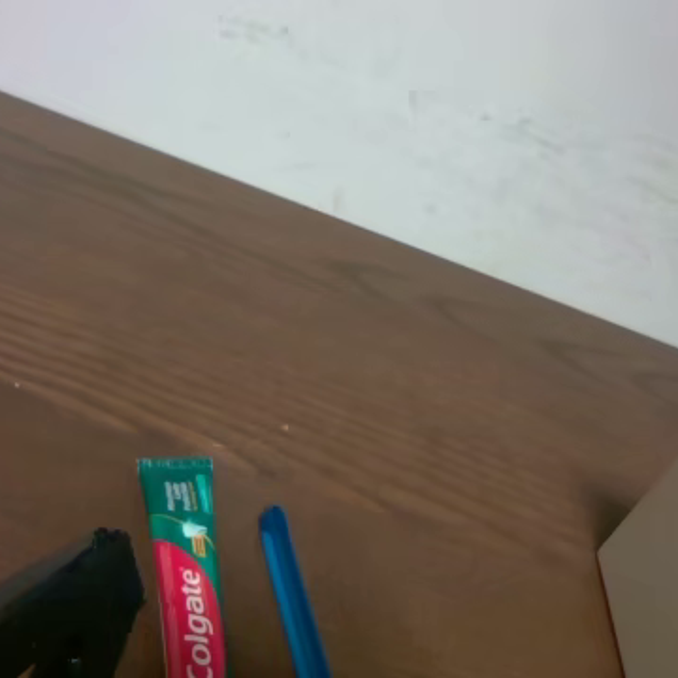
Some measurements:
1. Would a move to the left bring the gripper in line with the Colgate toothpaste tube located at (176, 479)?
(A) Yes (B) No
(A) Yes
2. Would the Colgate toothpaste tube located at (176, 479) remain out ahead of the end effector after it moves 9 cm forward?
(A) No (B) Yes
(B) Yes
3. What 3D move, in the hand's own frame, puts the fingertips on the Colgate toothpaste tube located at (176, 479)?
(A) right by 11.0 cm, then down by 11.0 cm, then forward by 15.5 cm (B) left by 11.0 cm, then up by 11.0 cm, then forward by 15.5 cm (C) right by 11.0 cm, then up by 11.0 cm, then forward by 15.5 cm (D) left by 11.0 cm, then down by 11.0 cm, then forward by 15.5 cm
(D) left by 11.0 cm, then down by 11.0 cm, then forward by 15.5 cm
